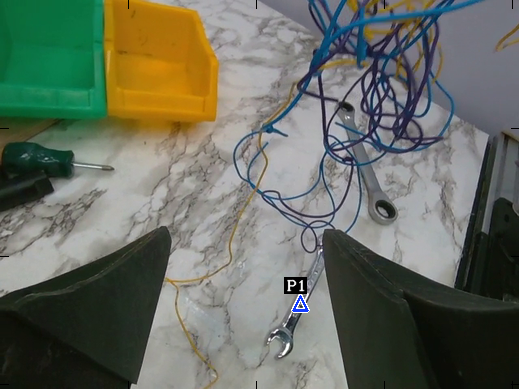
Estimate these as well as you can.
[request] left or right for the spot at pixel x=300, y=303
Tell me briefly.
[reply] Right!
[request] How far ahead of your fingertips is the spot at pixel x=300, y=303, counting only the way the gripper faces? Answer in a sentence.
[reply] The spot at pixel x=300, y=303 is 0.040 metres ahead.
